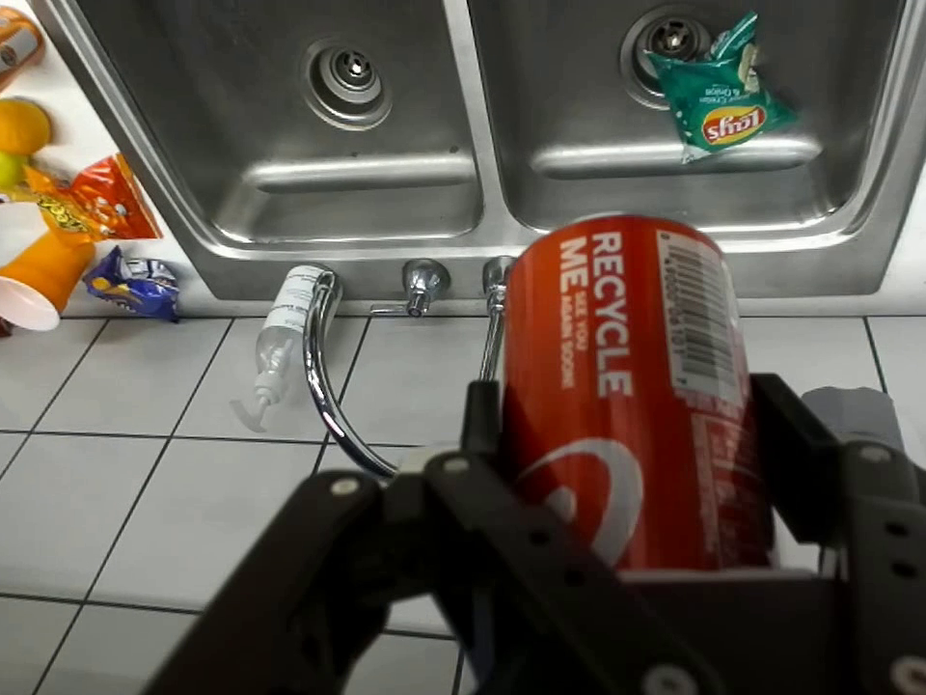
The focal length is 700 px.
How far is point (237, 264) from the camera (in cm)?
90.3
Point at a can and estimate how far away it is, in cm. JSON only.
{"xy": [630, 430], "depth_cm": 13.2}
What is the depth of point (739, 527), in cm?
12.8
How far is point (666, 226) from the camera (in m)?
0.157
